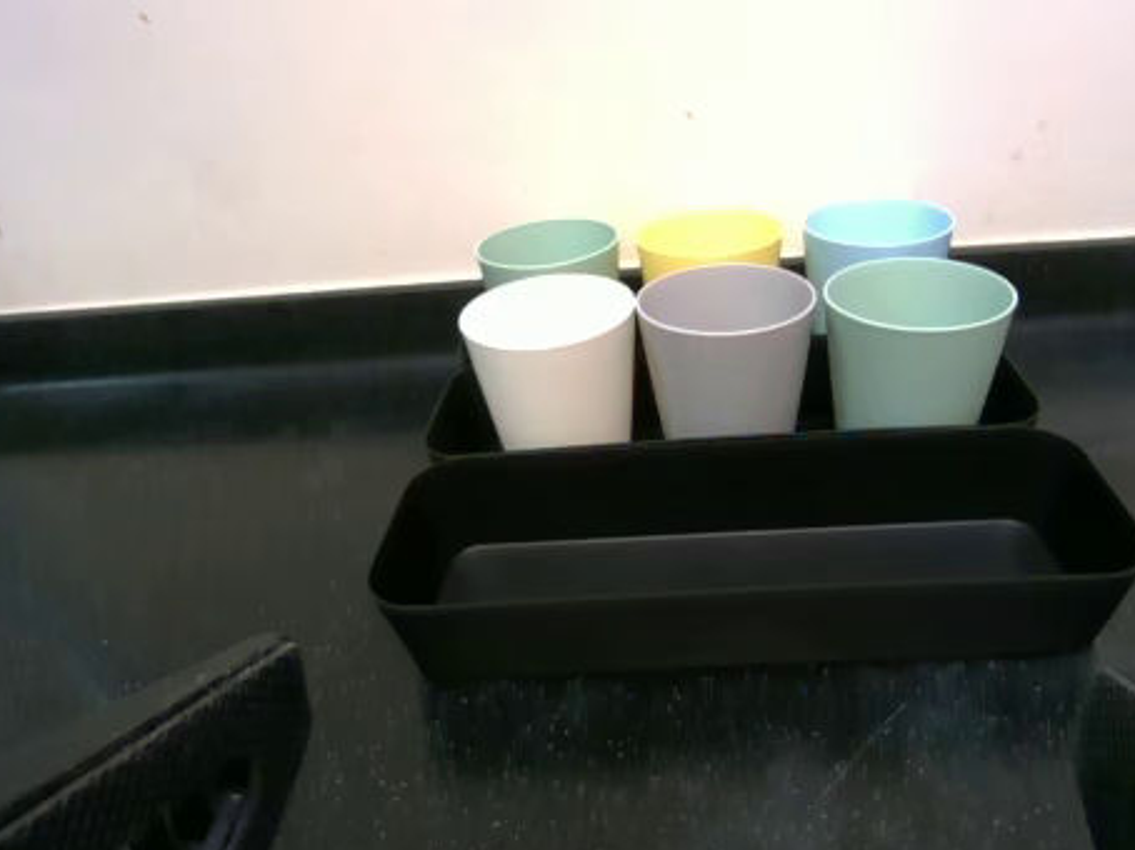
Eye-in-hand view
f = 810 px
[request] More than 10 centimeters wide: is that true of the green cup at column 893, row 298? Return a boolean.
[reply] False
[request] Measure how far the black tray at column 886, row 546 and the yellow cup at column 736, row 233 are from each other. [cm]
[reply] Just about 19.1 centimeters.
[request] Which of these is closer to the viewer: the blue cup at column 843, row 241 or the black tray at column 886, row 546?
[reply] The black tray sits closer.
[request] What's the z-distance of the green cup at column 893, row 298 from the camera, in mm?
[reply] The green cup at column 893, row 298 sits about 358 millimeters away.
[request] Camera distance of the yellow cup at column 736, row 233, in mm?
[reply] About 431 millimeters from the camera.
